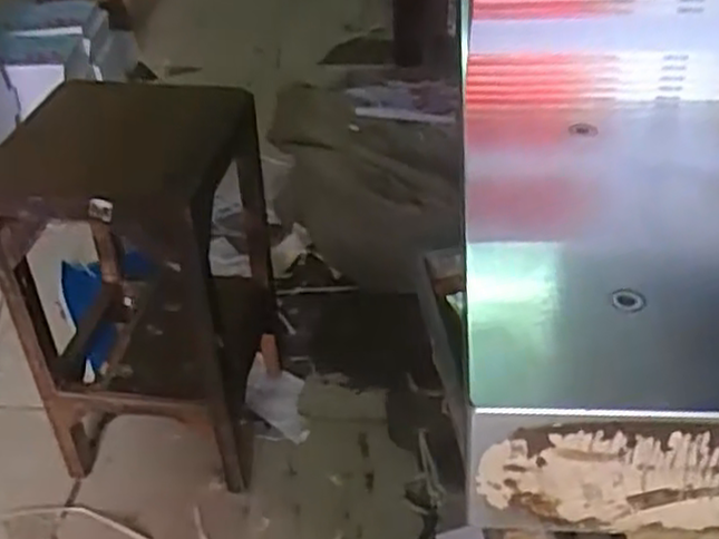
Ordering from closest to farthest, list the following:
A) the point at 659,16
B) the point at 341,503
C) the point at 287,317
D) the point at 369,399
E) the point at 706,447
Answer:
the point at 706,447 → the point at 659,16 → the point at 341,503 → the point at 369,399 → the point at 287,317

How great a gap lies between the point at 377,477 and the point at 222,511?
0.249m

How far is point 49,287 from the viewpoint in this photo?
168.5 cm

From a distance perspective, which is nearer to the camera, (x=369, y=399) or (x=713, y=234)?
(x=713, y=234)

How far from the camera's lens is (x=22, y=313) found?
1147 millimetres

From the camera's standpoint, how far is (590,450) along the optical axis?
0.386 meters

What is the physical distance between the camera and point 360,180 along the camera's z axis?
1.474 meters

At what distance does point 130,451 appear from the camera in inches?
54.57

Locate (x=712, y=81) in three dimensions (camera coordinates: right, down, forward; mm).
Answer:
(234, -125, 554)

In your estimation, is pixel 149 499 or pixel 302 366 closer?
pixel 149 499

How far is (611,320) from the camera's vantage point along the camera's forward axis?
66.6cm

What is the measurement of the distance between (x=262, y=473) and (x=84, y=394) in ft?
1.027

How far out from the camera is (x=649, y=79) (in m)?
0.558

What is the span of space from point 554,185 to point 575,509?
24.3cm

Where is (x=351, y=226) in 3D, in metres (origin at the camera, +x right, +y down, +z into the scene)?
(-0.015, -0.081, 1.566)

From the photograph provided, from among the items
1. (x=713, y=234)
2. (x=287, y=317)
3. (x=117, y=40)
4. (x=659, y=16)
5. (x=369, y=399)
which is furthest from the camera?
(x=117, y=40)

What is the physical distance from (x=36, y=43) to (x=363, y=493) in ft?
4.527

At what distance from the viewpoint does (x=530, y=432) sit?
0.382 m

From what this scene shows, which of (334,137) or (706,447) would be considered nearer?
(706,447)

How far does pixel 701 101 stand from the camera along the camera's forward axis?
0.564 meters

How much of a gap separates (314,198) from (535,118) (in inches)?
40.38

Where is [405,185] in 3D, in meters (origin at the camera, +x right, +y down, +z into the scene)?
(0.081, -0.149, 1.475)

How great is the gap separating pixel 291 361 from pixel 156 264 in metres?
0.319
